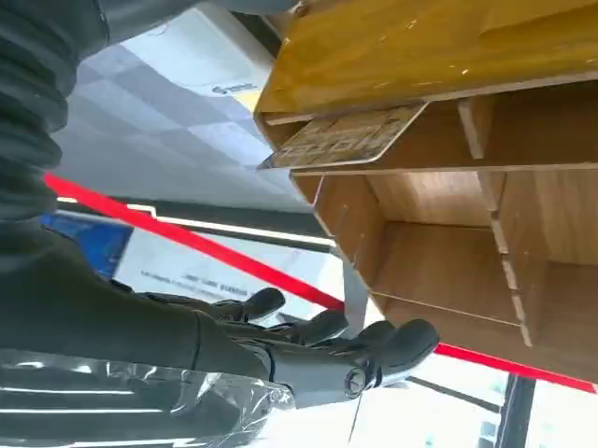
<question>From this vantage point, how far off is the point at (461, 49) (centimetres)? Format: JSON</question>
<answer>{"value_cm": 13.0}</answer>
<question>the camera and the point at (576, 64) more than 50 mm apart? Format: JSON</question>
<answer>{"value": true}</answer>
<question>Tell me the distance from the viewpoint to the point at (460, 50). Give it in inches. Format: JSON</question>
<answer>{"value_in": 5.1}</answer>
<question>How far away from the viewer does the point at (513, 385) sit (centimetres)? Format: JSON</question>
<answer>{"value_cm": 286.2}</answer>
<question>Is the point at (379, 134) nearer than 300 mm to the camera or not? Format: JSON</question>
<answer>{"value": true}</answer>
